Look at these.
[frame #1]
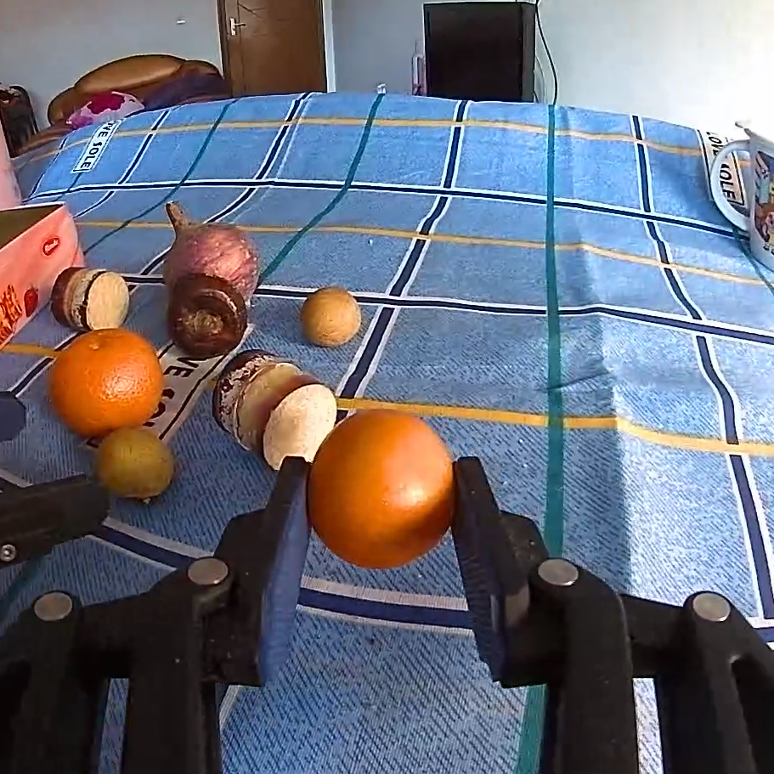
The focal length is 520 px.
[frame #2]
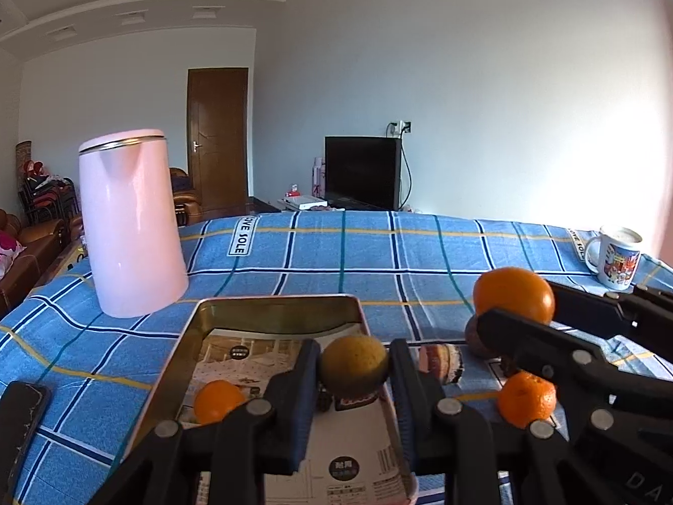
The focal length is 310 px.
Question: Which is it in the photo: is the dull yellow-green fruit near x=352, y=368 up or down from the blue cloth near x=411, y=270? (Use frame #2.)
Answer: down

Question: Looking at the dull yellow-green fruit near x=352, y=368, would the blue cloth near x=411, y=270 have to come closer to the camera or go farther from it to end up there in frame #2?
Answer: closer

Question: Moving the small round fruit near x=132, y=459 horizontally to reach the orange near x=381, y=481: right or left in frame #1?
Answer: right

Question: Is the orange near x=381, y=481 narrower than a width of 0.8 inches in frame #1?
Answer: no

